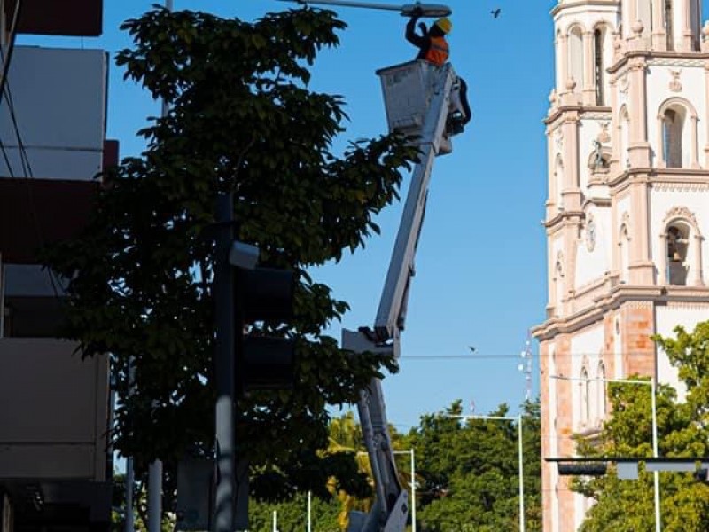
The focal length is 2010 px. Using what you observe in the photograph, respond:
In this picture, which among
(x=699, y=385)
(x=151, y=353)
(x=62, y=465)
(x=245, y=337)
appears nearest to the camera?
(x=245, y=337)

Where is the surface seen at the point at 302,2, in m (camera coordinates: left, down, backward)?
(0.51, -2.59, -19.78)

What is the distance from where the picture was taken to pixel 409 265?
20656 mm

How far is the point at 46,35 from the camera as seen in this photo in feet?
87.2

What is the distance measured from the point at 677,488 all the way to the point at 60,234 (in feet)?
141

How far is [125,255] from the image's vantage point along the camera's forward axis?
19.5m

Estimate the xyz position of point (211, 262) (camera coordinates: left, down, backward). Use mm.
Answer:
(1371, -38, -19266)

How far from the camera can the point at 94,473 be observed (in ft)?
73.5

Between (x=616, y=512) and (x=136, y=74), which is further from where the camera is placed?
(x=616, y=512)

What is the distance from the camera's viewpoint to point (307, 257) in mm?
18797

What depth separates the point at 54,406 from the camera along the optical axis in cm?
2267

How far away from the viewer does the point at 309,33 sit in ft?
64.2

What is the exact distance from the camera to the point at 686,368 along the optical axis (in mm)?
67750

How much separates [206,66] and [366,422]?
13.3 feet

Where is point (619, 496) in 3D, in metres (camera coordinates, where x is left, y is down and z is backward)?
(-9.35, 8.13, -70.88)

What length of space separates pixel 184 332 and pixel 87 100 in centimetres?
480

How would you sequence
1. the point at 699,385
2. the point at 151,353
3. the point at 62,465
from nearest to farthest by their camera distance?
1. the point at 151,353
2. the point at 62,465
3. the point at 699,385

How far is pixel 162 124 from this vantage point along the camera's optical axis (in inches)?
785

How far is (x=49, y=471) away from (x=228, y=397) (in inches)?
444

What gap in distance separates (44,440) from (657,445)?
4389 centimetres

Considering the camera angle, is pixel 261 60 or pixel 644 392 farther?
pixel 644 392

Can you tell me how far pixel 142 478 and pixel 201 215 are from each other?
1898cm
